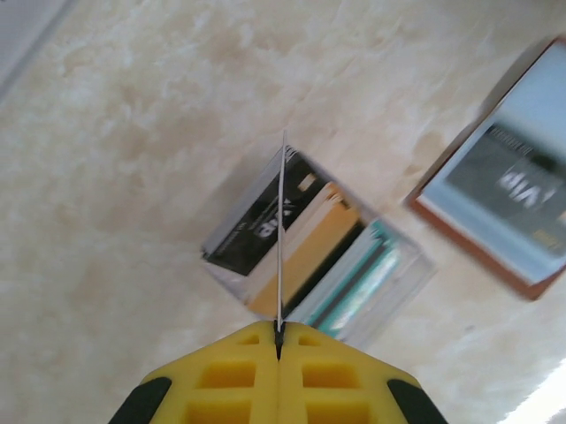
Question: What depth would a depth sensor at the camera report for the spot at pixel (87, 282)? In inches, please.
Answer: 13.4 inches

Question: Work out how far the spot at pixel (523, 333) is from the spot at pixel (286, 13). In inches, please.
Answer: 12.7 inches

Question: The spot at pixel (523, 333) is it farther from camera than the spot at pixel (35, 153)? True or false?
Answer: false

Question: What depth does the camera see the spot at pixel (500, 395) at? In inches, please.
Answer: 8.9 inches

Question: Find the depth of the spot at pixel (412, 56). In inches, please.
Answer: 11.1 inches

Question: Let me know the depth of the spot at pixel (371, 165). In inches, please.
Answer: 10.9 inches

